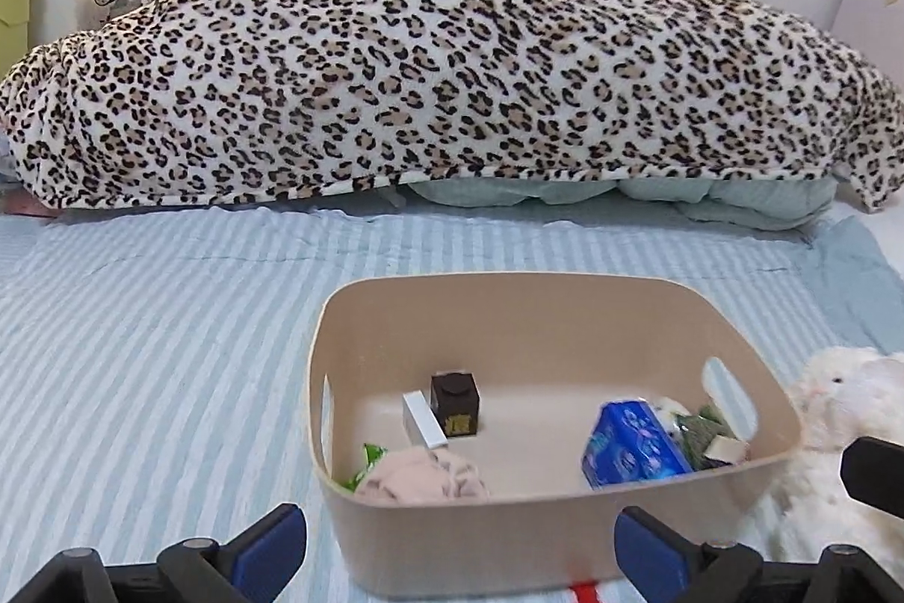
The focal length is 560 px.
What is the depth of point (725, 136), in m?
0.636
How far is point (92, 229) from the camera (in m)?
0.640
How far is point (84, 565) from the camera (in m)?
0.079
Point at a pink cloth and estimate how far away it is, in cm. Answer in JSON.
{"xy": [424, 478], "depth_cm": 32.0}
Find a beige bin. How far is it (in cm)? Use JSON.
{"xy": [536, 544], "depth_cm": 27.9}
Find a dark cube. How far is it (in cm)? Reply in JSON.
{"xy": [456, 403], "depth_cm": 41.2}
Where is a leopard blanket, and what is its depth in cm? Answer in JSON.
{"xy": [447, 58], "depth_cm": 57.7}
